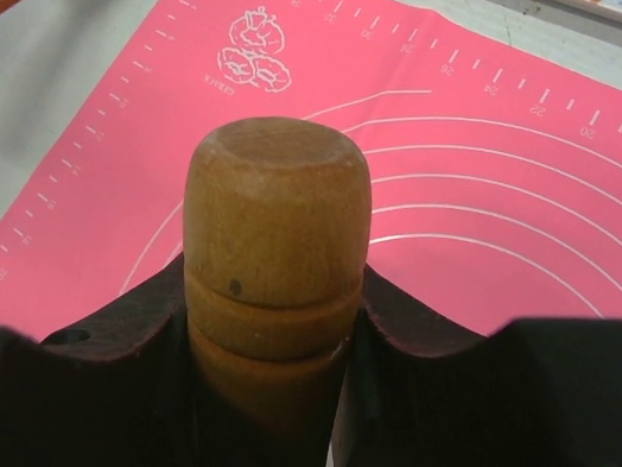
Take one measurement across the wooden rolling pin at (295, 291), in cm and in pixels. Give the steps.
True size ≈ 2.6 cm
Edges: (185, 289), (360, 293)
Apparent size = sqrt((360 - 185)^2 + (293 - 289)^2) = 175 px
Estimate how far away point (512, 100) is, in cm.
20.1
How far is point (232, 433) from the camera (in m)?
0.085
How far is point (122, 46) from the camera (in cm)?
25.5
